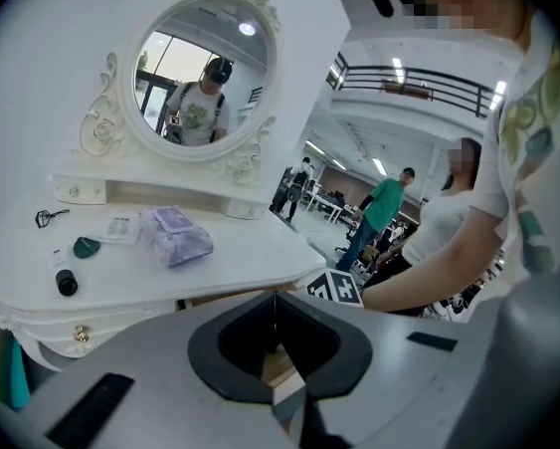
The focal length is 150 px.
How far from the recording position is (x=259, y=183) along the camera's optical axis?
2.216 ft

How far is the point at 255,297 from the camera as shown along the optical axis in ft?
0.319

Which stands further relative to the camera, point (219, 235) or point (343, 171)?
point (343, 171)

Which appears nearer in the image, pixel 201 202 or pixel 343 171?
pixel 201 202

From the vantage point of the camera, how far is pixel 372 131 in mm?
2613

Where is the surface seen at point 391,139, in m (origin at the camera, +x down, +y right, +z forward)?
(-1.741, 2.355, 2.493)

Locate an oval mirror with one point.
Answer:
(195, 71)

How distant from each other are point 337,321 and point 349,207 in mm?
5063

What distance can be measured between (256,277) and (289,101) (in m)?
0.699

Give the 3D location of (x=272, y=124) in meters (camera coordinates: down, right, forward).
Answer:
(-0.413, -0.029, 0.550)

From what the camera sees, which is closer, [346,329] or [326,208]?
[346,329]

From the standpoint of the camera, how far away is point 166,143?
36.5 cm

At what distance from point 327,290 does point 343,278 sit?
0.141ft

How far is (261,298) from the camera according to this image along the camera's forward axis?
9.7 cm

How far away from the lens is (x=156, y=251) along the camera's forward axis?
23.8 cm

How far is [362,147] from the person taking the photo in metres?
3.568

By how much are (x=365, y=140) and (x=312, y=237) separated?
2807mm

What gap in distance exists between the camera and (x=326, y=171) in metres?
4.806
